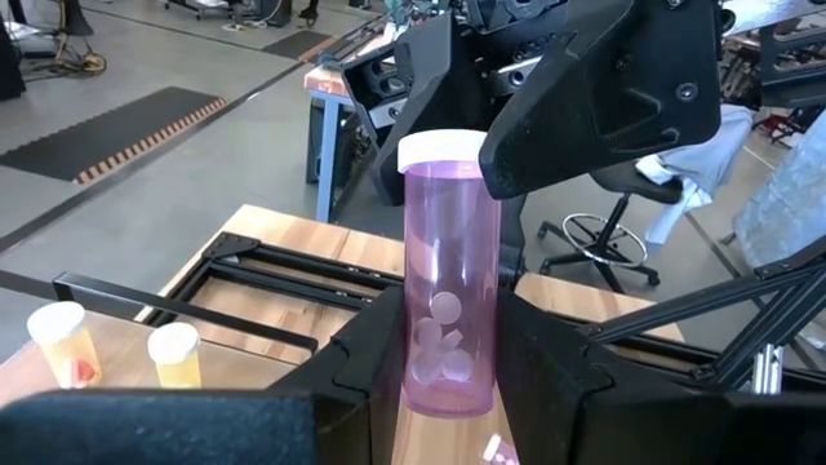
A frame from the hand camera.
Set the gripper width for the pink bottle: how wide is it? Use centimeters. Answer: 2.2 centimeters
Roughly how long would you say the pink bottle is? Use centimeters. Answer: 6.5 centimeters
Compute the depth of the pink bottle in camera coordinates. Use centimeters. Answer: 9.6 centimeters
